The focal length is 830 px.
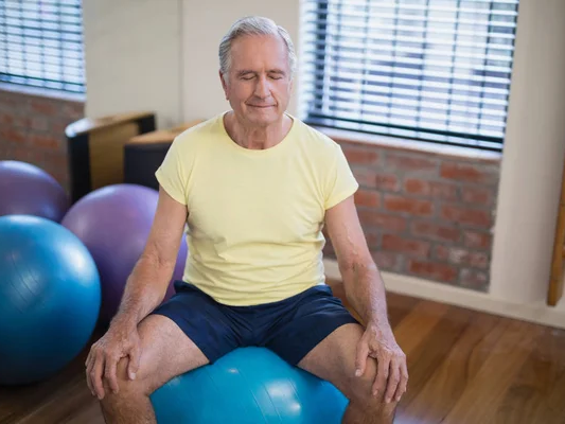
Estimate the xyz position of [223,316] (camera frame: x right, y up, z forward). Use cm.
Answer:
(-14, -25, 200)

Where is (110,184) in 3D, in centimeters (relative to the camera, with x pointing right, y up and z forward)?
(-69, 11, 329)

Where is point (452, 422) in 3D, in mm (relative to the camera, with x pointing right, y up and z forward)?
(497, -616, 2430)

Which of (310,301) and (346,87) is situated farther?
(346,87)

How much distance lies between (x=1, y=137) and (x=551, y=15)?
191cm

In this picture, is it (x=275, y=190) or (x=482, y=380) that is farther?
(x=482, y=380)

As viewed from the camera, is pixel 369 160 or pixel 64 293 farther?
pixel 369 160

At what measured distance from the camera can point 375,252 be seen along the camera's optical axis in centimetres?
337

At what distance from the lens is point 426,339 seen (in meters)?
2.96

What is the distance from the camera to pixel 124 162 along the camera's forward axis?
3.25 metres

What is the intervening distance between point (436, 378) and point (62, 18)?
1772mm

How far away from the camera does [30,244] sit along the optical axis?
240 centimetres

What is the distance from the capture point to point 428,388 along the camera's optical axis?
262cm

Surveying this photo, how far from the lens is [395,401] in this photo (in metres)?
1.79

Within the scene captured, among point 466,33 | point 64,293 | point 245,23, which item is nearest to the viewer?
point 245,23

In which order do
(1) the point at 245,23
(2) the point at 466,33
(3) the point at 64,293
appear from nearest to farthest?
(1) the point at 245,23 < (3) the point at 64,293 < (2) the point at 466,33

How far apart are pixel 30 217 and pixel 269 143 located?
905 millimetres

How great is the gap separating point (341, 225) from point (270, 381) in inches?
17.0

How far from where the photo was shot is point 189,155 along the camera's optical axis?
2.04 metres

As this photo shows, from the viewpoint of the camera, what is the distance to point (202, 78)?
3.53 m

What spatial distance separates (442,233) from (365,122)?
56 centimetres

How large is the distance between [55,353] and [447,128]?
1.72 m

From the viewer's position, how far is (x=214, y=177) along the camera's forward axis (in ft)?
6.63
